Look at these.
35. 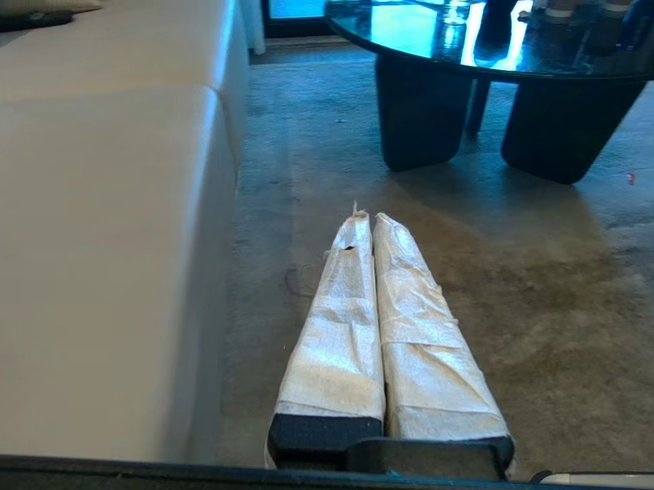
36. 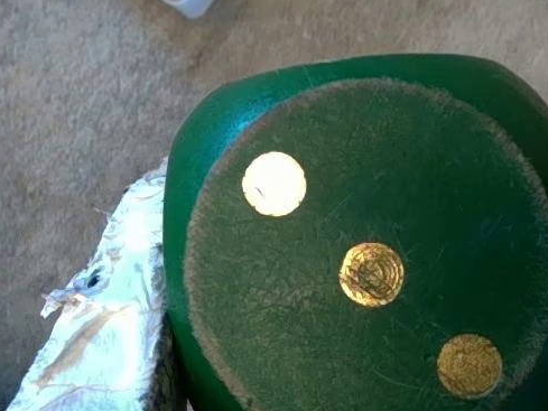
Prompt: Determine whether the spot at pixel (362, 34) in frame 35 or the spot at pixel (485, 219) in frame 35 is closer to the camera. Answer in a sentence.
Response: The spot at pixel (362, 34) in frame 35 sits closer.

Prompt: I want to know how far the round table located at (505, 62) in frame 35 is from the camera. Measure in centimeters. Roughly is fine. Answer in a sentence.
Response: The depth is 84 cm.

